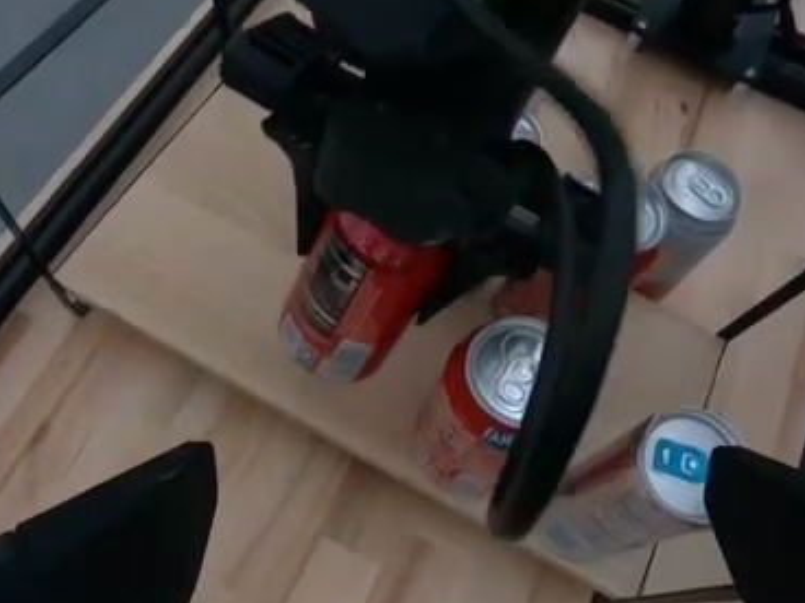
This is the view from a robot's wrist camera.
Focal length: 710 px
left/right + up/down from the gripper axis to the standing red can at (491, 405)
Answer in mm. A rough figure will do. Right 27 mm and down 71 mm
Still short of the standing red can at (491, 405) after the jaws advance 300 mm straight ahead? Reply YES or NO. NO
